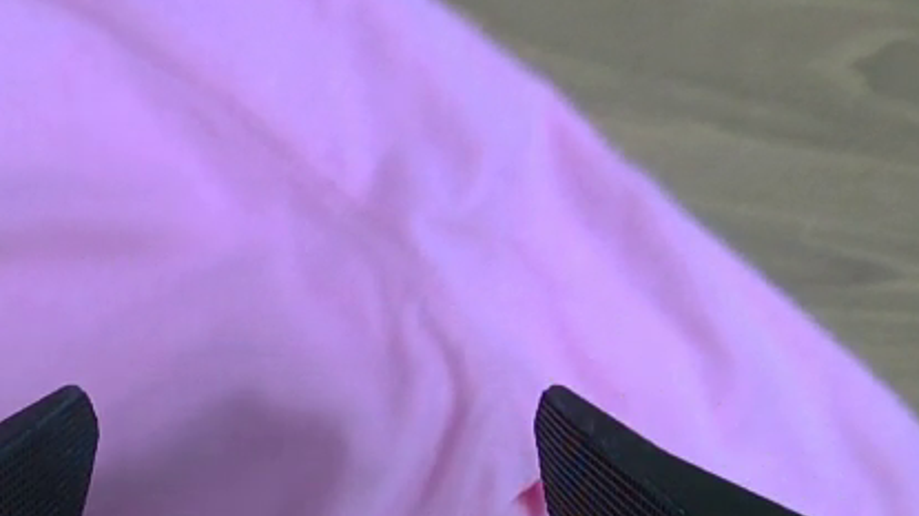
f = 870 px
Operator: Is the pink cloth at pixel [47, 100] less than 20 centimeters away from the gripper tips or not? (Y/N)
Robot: Y
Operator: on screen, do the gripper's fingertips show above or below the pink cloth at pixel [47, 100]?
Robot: below
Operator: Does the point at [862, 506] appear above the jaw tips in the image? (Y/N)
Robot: N
